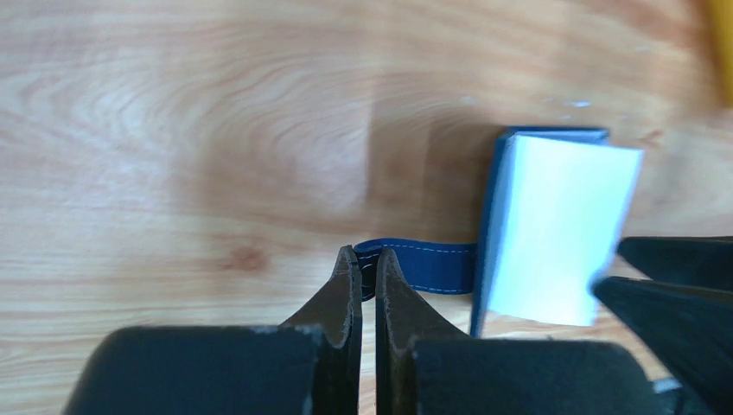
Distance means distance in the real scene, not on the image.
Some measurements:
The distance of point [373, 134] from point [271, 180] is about 4.9 centimeters.
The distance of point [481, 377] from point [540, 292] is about 18.6 centimeters.
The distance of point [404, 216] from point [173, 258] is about 10.2 centimeters.
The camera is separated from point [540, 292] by 19.7 centimeters.
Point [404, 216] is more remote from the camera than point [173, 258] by 3.8 centimeters.
